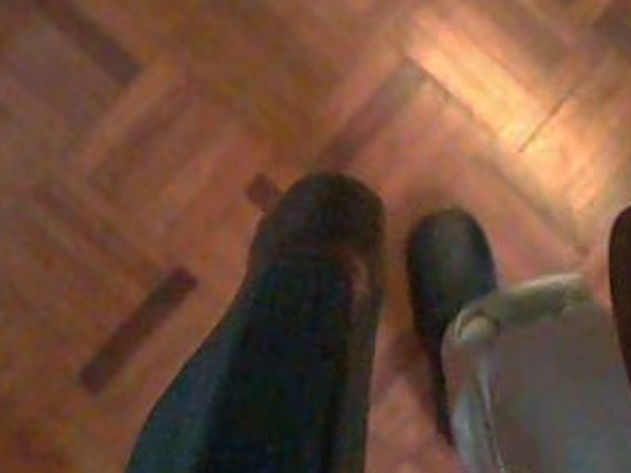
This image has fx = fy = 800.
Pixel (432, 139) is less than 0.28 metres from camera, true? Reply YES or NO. NO
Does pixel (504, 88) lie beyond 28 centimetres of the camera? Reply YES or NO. YES
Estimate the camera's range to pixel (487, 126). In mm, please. about 645 millimetres
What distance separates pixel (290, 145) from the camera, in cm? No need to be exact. about 66 centimetres
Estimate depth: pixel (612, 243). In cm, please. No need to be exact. about 10 centimetres
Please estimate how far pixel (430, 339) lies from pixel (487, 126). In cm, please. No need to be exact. about 18 centimetres
